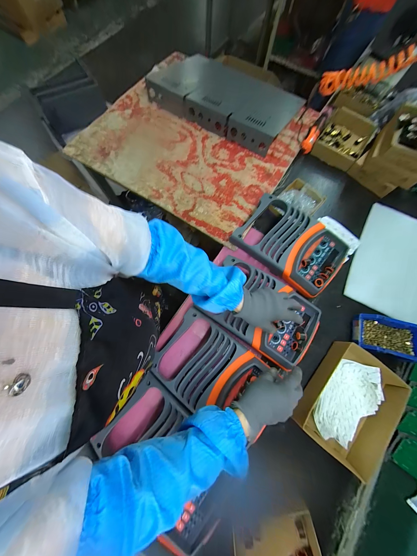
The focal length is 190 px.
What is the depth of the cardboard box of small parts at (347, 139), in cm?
79.2
